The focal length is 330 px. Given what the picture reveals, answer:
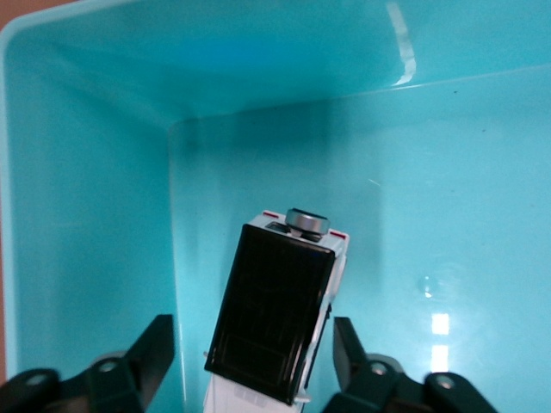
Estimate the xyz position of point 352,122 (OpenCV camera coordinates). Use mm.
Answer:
(43, -49, 193)

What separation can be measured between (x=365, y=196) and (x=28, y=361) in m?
0.173

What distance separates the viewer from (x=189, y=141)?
215 mm

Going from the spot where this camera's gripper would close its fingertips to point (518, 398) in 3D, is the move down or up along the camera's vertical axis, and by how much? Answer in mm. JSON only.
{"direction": "down", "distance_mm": 39}

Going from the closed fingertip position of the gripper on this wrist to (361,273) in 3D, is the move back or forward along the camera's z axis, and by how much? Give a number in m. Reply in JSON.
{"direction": "forward", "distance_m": 0.025}

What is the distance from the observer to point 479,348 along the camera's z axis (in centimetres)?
17.6

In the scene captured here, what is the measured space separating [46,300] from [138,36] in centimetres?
11.9

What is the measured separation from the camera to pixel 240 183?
0.206m

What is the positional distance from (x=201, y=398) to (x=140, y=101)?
18.7 cm

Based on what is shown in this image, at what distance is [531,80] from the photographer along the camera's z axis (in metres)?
0.173

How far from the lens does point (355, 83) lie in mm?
184

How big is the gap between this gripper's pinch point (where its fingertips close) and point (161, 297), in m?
0.072

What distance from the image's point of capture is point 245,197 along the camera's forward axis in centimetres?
20.5

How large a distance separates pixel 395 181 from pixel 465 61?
2.71 inches

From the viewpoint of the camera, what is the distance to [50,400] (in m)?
0.100

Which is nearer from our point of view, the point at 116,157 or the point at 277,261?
the point at 277,261

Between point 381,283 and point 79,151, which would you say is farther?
point 381,283

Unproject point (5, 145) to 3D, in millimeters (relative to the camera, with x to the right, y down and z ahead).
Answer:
(-106, -24, 129)

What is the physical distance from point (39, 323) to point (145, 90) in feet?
0.409

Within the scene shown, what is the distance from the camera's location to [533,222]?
17.0 cm

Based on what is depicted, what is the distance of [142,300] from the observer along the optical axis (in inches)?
7.45

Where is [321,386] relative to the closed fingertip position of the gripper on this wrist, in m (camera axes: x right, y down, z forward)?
(0.036, 0.044, 0.028)

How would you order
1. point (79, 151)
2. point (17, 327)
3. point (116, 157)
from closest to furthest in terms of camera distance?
1. point (17, 327)
2. point (79, 151)
3. point (116, 157)

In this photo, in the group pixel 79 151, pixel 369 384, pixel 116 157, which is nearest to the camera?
pixel 369 384

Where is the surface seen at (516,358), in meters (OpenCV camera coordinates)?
(0.124, 0.078, 0.171)
